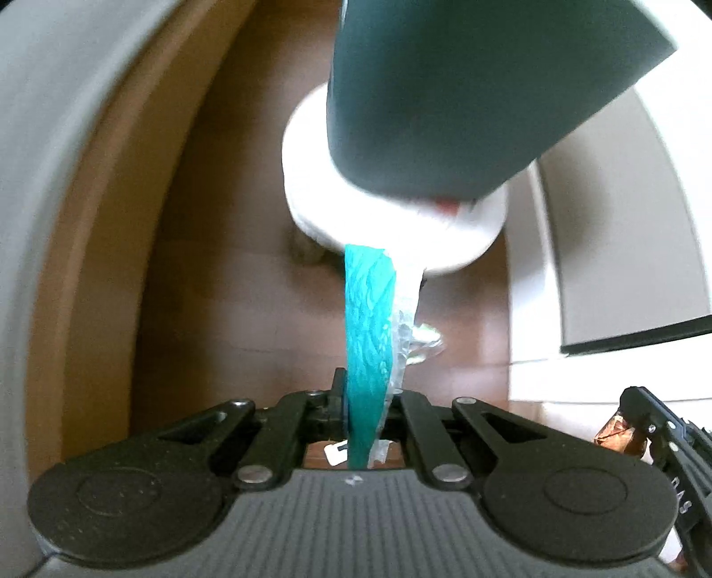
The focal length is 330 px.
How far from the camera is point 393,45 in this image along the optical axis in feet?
0.518

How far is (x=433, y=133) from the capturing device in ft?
0.745

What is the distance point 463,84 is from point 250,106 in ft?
1.495

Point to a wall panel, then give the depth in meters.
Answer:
(623, 248), 0.305 meters

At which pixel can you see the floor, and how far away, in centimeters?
[249, 276], 44.9 centimeters

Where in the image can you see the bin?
(467, 89)

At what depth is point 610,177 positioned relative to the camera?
32.0 cm

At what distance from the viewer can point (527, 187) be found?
489 mm

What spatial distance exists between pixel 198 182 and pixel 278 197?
0.132m

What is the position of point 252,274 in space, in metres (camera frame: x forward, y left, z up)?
(0.450, 0.147, 0.029)

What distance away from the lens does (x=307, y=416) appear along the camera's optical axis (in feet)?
0.300

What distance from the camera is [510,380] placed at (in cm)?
49.2

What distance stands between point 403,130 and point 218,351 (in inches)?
13.99

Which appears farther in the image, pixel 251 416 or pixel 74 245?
pixel 74 245

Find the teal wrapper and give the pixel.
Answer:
(366, 337)

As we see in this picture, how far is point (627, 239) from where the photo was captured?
0.299 m

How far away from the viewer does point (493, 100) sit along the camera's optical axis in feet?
0.594

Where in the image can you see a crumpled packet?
(424, 342)

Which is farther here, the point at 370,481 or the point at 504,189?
the point at 504,189

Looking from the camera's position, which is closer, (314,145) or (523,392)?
(314,145)

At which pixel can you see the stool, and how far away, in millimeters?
(467, 240), 330 millimeters

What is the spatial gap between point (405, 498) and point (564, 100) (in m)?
0.246

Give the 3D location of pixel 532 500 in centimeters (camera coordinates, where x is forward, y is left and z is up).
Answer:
(4.6, -3.2, -3.7)
